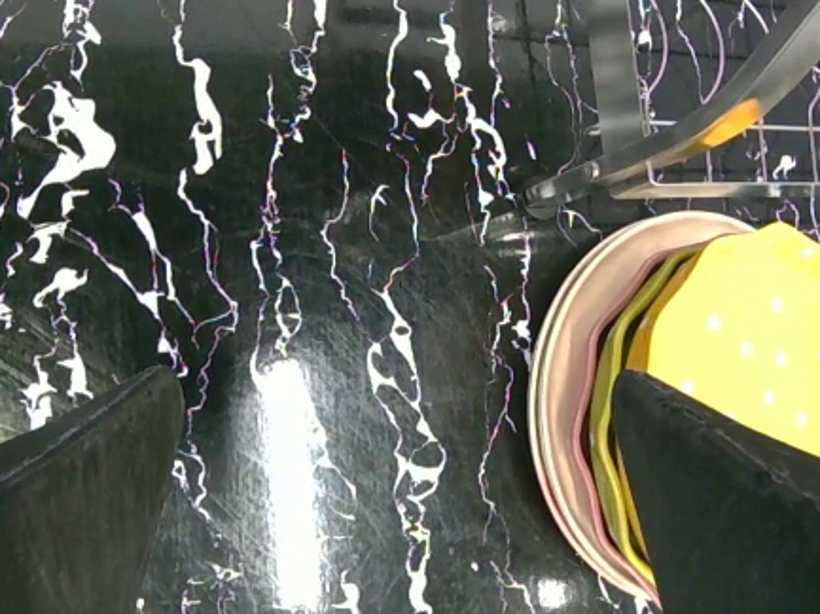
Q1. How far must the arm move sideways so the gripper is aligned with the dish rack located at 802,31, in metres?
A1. Right 0.12 m.

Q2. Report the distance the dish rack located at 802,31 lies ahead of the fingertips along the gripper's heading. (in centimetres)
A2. About 13 cm.

